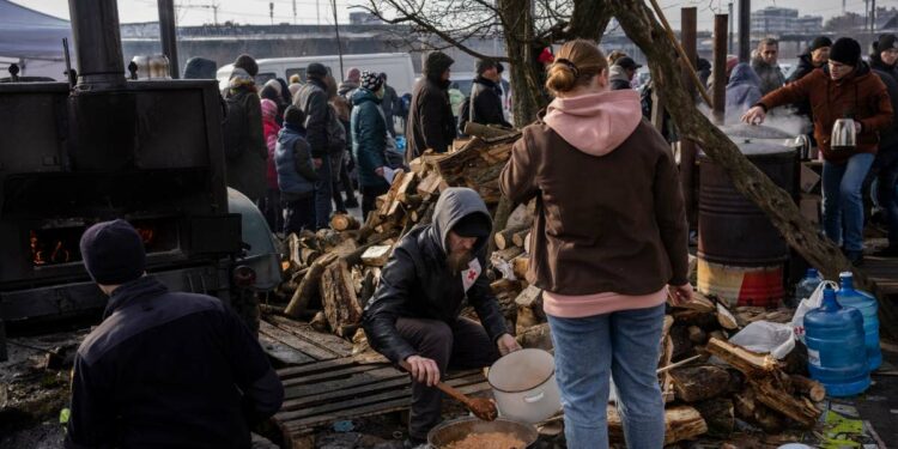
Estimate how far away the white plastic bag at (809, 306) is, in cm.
594.5
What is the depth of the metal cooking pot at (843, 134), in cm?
757.6
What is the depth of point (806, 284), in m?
6.781
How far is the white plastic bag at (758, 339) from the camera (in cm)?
593.4
